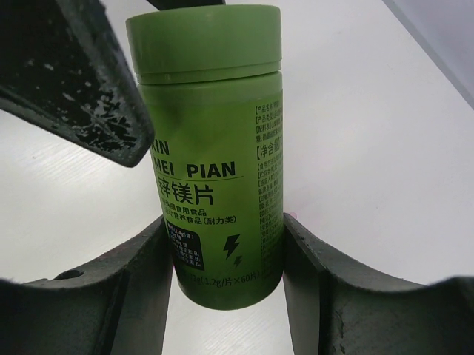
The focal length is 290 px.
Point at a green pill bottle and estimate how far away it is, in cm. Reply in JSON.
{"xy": [206, 61], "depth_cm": 7.9}
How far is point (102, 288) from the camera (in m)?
0.062
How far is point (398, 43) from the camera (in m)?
0.458
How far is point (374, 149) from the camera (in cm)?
41.4
